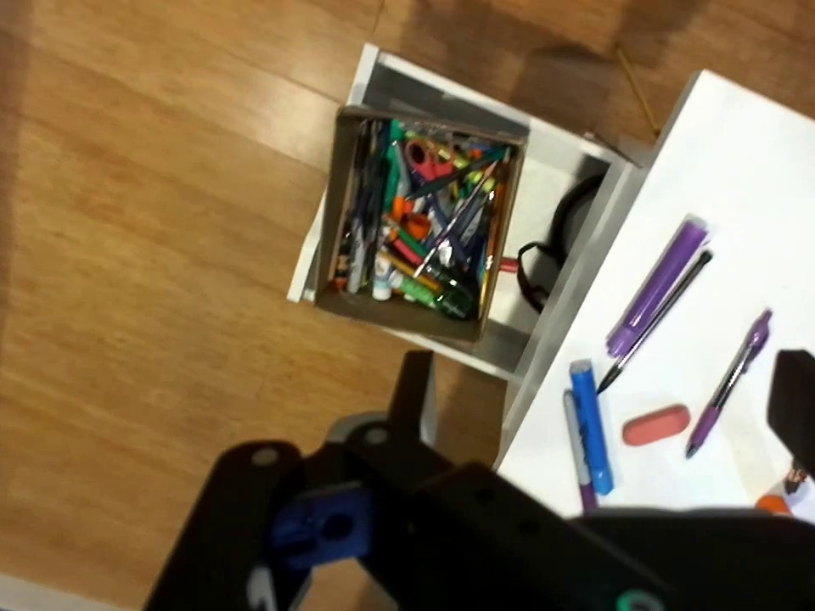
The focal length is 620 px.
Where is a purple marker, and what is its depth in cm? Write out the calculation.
Pixel: (691, 234)
Endpoints: (612, 356), (700, 219)
Size in pixels = sqrt((700 - 612)^2 + (356 - 219)^2) = 163 px
True size ≈ 12.6 cm
Distance = focal length * true size / size in pixels = 620 * 12.6 / 163 = 47.9 cm
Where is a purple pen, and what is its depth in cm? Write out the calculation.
Pixel: (755, 338)
Endpoints: (688, 458), (771, 311)
Size in pixels = sqrt((771 - 688)^2 + (458 - 311)^2) = 169 px
True size ≈ 14.4 cm
Distance = focal length * true size / size in pixels = 620 * 14.4 / 169 = 52.8 cm
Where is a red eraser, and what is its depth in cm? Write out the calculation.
Pixel: (665, 423)
Endpoints: (622, 437), (690, 414)
Size in pixels = sqrt((690 - 622)^2 + (437 - 414)^2) = 72 px
True size ≈ 5.9 cm
Distance = focal length * true size / size in pixels = 620 * 5.9 / 72 = 50.8 cm
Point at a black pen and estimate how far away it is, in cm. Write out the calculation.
Pixel: (683, 283)
Endpoints: (596, 393), (709, 251)
Size in pixels = sqrt((709 - 596)^2 + (393 - 251)^2) = 181 px
True size ≈ 14.6 cm
Distance = focal length * true size / size in pixels = 620 * 14.6 / 181 = 50.0 cm
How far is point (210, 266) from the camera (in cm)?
130.2
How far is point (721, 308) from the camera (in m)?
0.498
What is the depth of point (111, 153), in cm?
125.4
